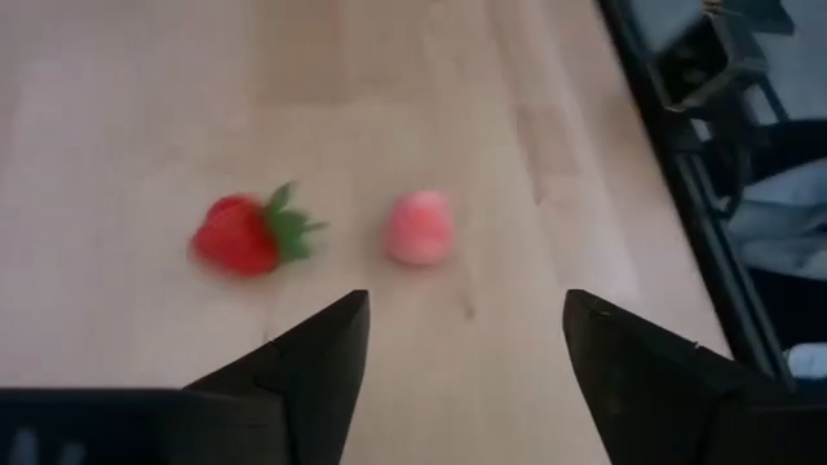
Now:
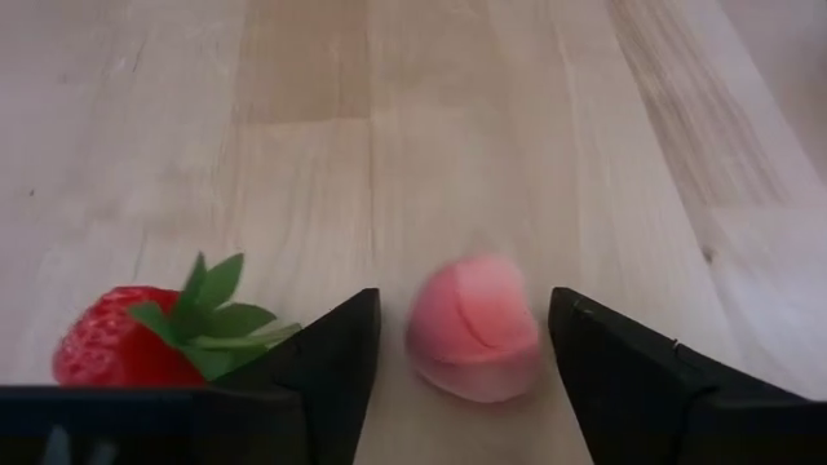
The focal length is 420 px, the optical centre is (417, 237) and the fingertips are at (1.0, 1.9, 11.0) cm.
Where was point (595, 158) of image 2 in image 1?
[483, 144]
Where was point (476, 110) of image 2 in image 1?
[414, 107]
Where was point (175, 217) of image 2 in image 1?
[223, 159]
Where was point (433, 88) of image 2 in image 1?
[388, 89]
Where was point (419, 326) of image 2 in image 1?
[390, 223]
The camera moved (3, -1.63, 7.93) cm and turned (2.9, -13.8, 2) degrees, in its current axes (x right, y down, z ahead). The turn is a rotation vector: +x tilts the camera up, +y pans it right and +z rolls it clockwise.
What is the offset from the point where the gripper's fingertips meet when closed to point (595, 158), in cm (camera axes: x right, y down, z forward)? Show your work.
Same point in image 1: (483, 144)
Lens distortion: small
Corrected for the turn = (483, 144) rotated by (-2.9, 13.8, -2) degrees = (588, 156)
Disparity in x = 588 - 595 = -7 px, too small to triangulate
Depth by eye: about 13.3 cm
Right of the camera = (x - centre x) * depth / focal length = (595 - 417) * 13.3 / 420 = 5.6 cm
Down from the camera = (y - centre y) * depth / focal length = (158 - 237) * 13.3 / 420 = -2.5 cm
From the fingertips = (right, down, depth) - fingertips = (5.6, -2.5, 13.3) - (1.0, 1.9, 11.0) = (4.6, -4.4, 2.3) cm
Is that point where the fingertips would close? no
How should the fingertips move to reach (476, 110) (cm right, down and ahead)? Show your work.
Same point in image 1: (414, 107)
Lens distortion: small
Corrected for the turn = (414, 107) rotated by (-2.9, 13.8, -2) degrees = (512, 125)
Disparity in x = 512 - 476 = 36 px
Pixels from centre = 512 - 417 = 95 px
Depth = (focal length * move right - pixels from centre * move ahead) / disparity = (420 * 3 - 95 * 7.93) / 36 = (1260 - 753.35) / 36 = 506.65 / 36 = 14.1 cm
Right of the camera = (x - centre x) * depth / focal length = (476 - 417) * 14.1 / 420 = 2.0 cm
Down from the camera = (y - centre y) * depth / focal length = (110 - 237) * 14.1 / 420 = -4.3 cm
From the fingertips = (right, down, depth) - fingertips = (2.0, -4.3, 14.1) - (1.0, 1.9, 11.0) = (1.0, -6.2, 3.1) cm
Is that point where the fingertips would close? no
